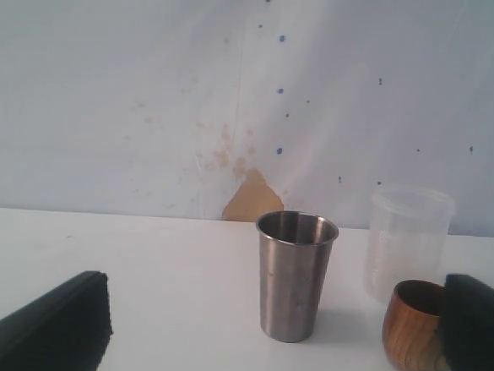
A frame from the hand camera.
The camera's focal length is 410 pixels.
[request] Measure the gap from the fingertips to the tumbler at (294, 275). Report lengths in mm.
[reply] approx. 299mm
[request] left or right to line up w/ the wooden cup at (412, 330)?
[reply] right
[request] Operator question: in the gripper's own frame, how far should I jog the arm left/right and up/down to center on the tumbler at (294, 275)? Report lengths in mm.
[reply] right by 23mm, then down by 157mm
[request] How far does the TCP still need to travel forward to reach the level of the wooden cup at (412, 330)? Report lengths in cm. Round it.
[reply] approx. 22cm
